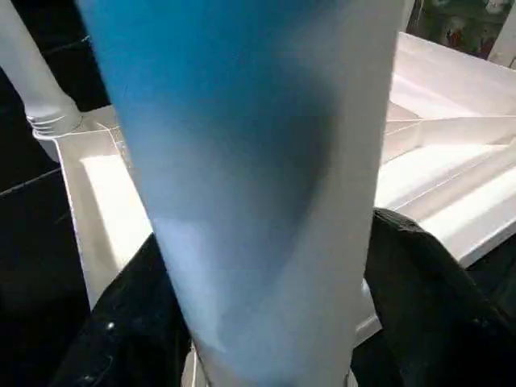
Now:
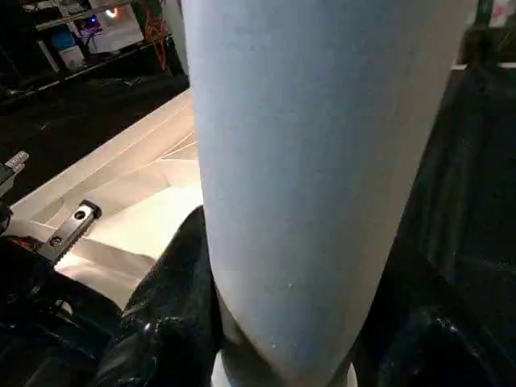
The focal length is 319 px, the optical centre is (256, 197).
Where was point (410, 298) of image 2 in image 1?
on the gripper
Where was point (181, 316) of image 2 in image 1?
on the gripper
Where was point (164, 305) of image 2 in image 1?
on the gripper
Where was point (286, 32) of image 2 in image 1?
out of view
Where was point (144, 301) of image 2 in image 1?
on the gripper
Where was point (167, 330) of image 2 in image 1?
on the gripper
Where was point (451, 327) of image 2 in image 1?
on the gripper
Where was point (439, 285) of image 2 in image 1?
on the gripper
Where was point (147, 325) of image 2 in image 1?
on the gripper
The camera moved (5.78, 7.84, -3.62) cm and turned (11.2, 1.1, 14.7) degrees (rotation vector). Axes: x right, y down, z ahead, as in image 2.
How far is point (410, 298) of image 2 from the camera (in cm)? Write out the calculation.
Same point in image 1: it moves with the camera, so can't triangulate
Depth by eye ≈ 6.6 cm
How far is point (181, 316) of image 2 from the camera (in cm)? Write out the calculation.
Same point in image 1: it moves with the camera, so can't triangulate
Depth by eye ≈ 5.9 cm
